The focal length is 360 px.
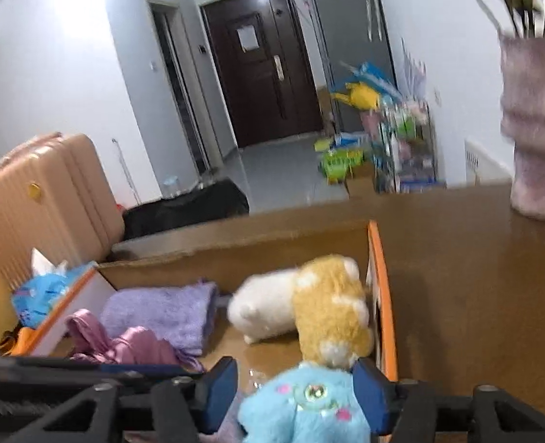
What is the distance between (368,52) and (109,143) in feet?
7.084

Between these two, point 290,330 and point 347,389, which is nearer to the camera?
point 347,389

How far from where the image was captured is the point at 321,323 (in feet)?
0.818

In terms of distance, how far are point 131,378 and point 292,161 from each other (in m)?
3.641

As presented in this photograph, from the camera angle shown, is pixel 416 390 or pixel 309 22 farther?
pixel 309 22

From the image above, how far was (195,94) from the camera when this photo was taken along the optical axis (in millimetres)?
3888

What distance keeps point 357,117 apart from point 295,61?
1.936 meters

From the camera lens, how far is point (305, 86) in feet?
14.468

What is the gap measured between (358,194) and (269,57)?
302.0cm

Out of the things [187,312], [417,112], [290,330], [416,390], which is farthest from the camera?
[417,112]

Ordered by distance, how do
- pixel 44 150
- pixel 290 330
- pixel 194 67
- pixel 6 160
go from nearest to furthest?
1. pixel 290 330
2. pixel 44 150
3. pixel 6 160
4. pixel 194 67

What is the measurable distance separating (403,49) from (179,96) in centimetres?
230.6

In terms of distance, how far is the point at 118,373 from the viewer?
0.133 m

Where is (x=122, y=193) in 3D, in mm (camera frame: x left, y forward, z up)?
(1260, 2866, 267)

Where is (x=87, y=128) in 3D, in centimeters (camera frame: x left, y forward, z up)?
(152.4, 264.6, 81.2)

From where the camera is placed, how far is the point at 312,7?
2.500m

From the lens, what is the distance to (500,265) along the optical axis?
321 millimetres

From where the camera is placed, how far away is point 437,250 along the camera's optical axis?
1.227ft

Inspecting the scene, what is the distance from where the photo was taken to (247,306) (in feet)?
0.972

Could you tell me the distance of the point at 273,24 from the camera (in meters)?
4.116

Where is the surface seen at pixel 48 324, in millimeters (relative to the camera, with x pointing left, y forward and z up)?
(234, 310, -96)

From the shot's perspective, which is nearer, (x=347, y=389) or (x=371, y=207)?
(x=347, y=389)

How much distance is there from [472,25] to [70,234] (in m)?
1.257
